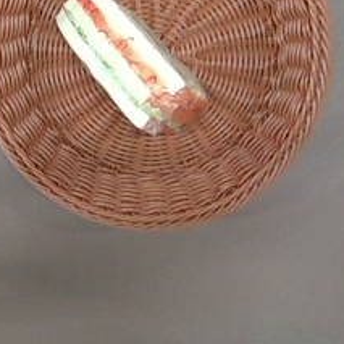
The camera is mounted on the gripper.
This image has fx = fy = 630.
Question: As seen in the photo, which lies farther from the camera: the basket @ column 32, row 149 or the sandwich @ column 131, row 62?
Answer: basket

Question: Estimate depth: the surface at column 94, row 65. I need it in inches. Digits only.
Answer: 19.2

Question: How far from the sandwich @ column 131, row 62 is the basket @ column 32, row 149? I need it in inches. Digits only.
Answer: 5.3

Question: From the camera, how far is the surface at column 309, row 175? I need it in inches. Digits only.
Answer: 24.0

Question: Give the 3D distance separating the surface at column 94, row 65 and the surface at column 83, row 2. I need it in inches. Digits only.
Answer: 2.4

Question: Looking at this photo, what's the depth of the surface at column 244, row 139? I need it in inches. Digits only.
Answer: 22.6

